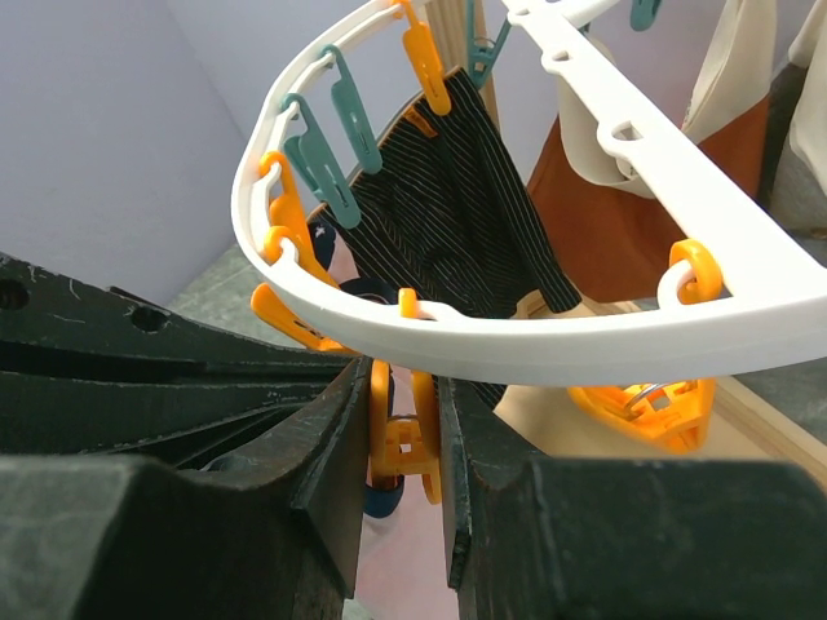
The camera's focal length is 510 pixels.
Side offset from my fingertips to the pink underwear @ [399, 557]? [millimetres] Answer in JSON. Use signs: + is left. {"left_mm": 19}
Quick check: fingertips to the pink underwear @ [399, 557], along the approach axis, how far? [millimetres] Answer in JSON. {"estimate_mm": 52}
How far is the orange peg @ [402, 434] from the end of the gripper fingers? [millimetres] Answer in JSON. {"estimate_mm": 23}
